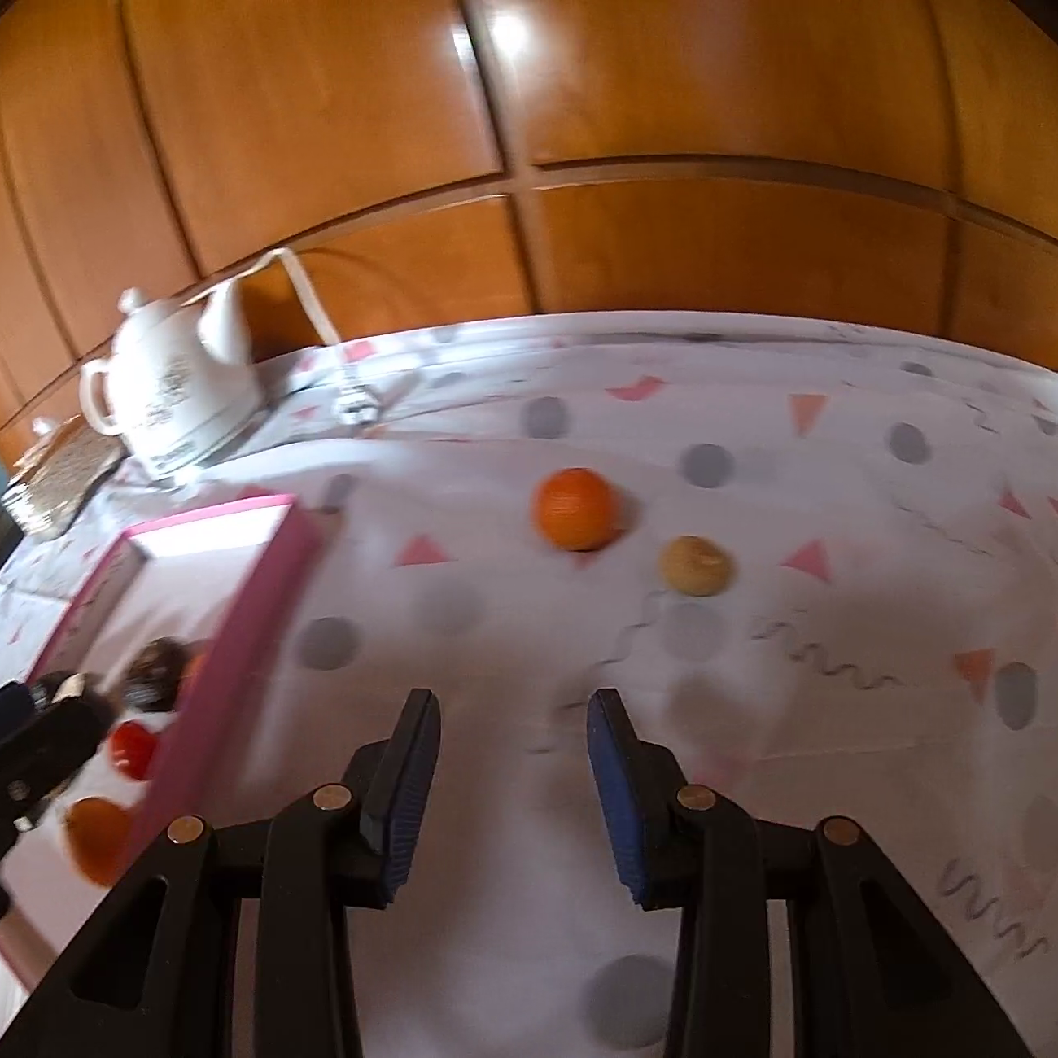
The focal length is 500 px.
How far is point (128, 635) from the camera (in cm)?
25.3
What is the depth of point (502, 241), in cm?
36.8
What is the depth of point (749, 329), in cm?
35.0
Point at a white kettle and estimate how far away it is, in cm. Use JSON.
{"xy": [181, 387], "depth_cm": 35.4}
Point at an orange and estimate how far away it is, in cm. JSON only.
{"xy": [574, 504], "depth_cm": 21.8}
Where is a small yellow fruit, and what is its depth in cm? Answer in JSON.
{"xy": [692, 563], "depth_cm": 19.4}
